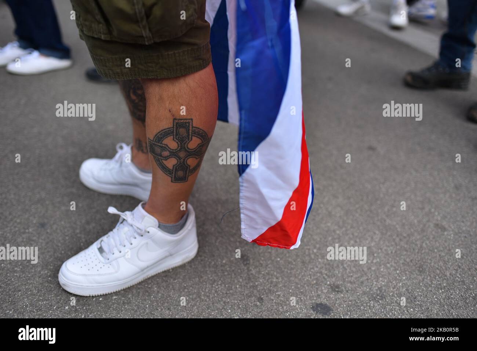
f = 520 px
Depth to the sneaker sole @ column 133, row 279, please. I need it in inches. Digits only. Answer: 40.6
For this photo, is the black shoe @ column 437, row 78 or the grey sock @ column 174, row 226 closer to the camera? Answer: grey sock
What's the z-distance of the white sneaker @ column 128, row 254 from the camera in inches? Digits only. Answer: 40.1
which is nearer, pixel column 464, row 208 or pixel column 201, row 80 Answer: pixel column 201, row 80
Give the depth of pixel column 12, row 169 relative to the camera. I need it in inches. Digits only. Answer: 53.0
